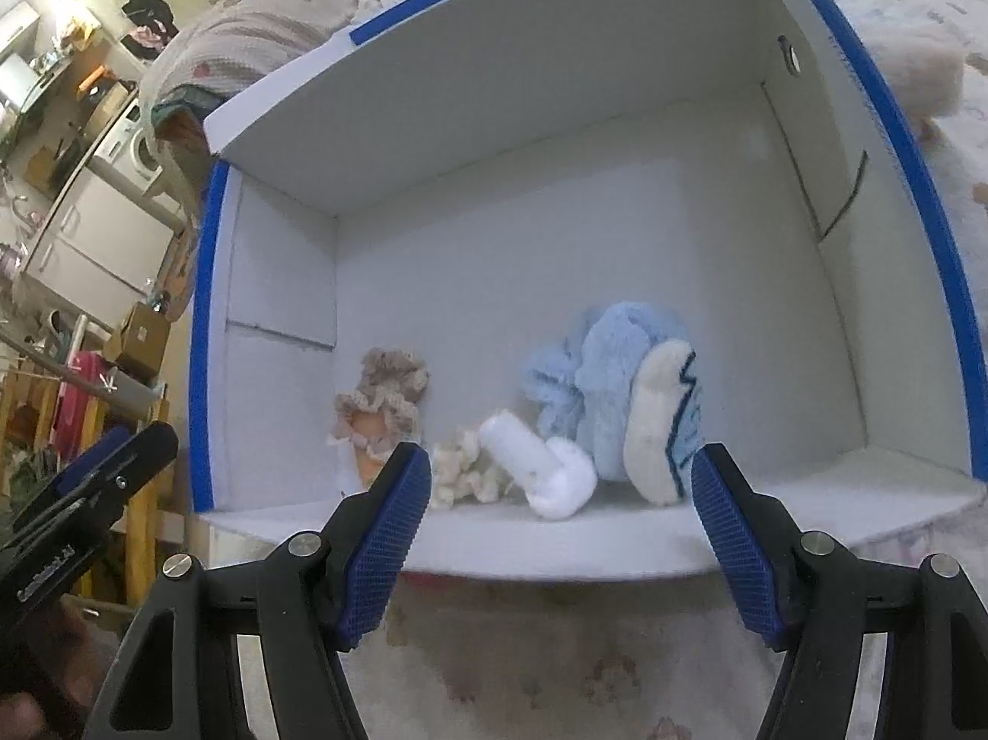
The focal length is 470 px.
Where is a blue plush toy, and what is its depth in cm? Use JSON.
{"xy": [616, 389], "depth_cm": 17.7}
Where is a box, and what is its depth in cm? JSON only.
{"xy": [637, 104], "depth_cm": 25.7}
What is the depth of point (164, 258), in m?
1.982
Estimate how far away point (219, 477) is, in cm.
19.8
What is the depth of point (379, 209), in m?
0.323
